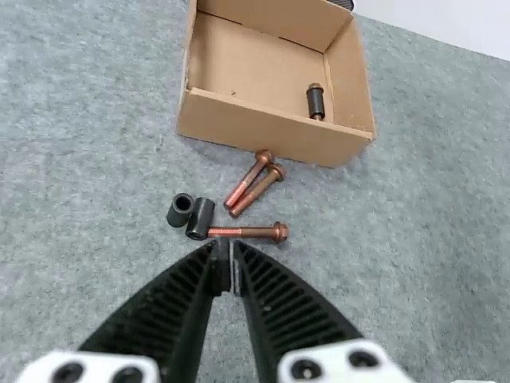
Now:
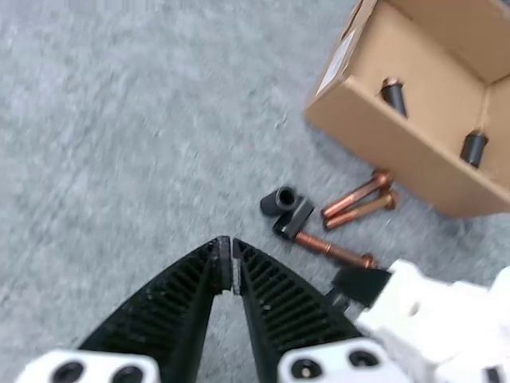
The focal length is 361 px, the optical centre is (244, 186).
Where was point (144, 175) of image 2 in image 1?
[47, 237]
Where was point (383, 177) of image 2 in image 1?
[263, 157]
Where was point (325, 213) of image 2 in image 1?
[227, 204]
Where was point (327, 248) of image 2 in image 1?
[240, 232]
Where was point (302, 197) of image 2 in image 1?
[201, 198]
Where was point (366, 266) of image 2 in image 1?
[277, 232]
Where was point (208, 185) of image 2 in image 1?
[112, 223]
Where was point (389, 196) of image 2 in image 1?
[275, 170]
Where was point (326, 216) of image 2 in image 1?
[229, 206]
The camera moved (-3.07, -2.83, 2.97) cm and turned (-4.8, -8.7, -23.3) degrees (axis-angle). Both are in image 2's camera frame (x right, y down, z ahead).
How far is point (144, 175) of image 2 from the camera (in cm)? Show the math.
Same point in image 1: (47, 237)
Lens distortion: small
Corrected for the turn = (47, 237) rotated by (4.8, 8.7, 23.3) degrees = (114, 139)
Disparity in y = 139 - 175 = -36 px
Pixels from centre = 139 - 186 = -47 px
Depth = (focal length × move down - pixels from centre × move ahead) / disparity = (361 × (-2.83) - (-47) × 2.97) / (-36) = (-1021.63 - (-139.59)) / (-36) = -882.04 / (-36) = 24.5 cm
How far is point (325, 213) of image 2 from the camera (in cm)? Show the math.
Same point in image 1: (227, 204)
Lens distortion: small
Corrected for the turn = (227, 204) rotated by (4.8, 8.7, 23.3) degrees = (281, 177)
Disparity in x = 281 - 325 = -44 px
Pixels from centre = 281 - 244 = 37 px
Depth = (focal length × move right - pixels from centre × move ahead) / disparity = (361 × (-3.07) - 37 × 2.97) / (-44) = (-1108.27 - 109.89) / (-44) = -1218.16 / (-44) = 27.7 cm
